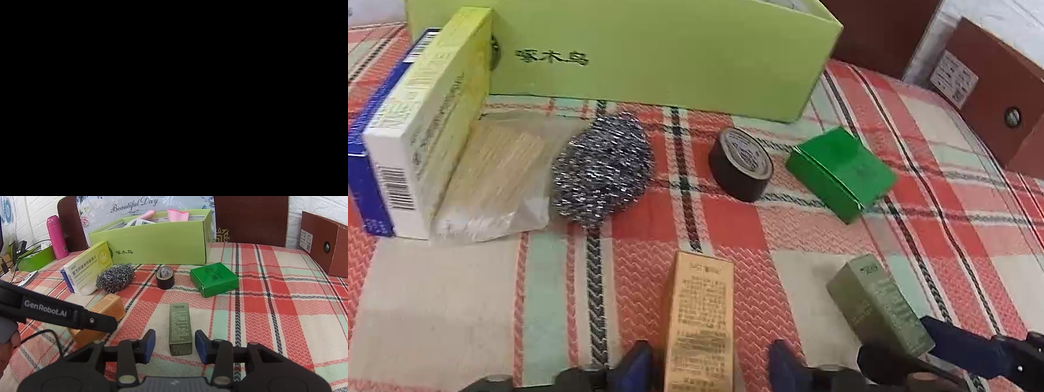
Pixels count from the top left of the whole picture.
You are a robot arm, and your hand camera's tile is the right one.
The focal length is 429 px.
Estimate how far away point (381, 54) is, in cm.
24.6
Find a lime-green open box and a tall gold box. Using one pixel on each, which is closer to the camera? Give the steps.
Lime-green open box: pixel (626, 45), depth ≈ 24.0 cm
Tall gold box: pixel (700, 345), depth ≈ 14.1 cm
Comparison: 14.1 < 24.0
Closer to the camera: tall gold box
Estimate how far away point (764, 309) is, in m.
0.204
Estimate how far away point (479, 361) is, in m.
0.148
